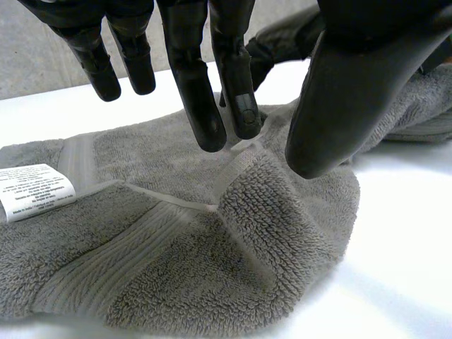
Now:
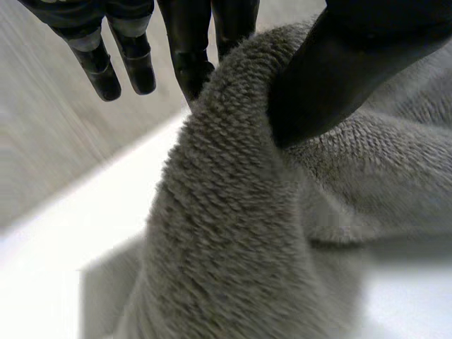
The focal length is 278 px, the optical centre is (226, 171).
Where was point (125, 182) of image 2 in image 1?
[75, 104]
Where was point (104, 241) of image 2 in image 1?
[32, 136]
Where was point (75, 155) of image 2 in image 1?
[43, 67]
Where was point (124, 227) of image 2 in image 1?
[54, 131]
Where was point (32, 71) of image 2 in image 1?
out of view
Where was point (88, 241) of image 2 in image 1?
[20, 133]
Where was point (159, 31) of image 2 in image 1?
out of view
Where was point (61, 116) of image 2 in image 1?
[41, 27]
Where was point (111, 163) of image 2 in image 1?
[75, 87]
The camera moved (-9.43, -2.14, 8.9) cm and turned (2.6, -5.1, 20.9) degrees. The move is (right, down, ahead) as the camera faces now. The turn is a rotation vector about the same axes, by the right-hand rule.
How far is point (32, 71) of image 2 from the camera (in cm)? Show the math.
Match in image 1: out of view, so can't triangulate
Estimated depth: about 50.5 cm
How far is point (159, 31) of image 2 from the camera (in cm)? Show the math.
Match in image 1: out of view, so can't triangulate
Estimated depth: about 65.5 cm
